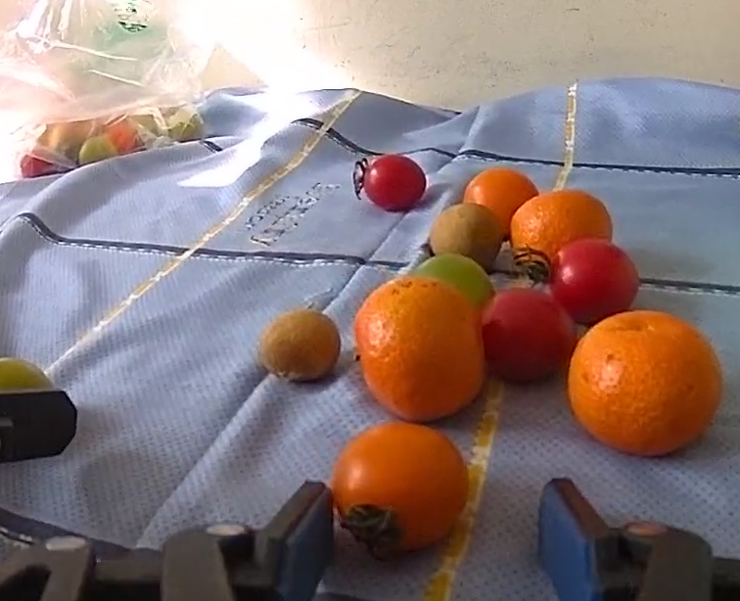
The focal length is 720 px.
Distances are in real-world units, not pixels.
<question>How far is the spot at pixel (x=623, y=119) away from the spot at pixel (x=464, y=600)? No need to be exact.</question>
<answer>Roughly 34 centimetres in a straight line.</answer>
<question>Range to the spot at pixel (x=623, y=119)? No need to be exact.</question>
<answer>Looks like 41 centimetres.</answer>
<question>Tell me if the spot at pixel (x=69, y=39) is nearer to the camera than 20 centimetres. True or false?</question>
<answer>false</answer>
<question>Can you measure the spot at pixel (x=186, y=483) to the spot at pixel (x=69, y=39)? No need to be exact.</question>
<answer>That's roughly 33 centimetres.</answer>
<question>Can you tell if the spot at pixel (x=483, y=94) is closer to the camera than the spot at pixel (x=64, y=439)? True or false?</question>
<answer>false</answer>
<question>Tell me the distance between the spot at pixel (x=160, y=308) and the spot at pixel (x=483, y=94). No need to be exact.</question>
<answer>Approximately 32 centimetres.</answer>
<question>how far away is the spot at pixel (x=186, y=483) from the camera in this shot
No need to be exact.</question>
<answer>Maybe 18 centimetres.</answer>
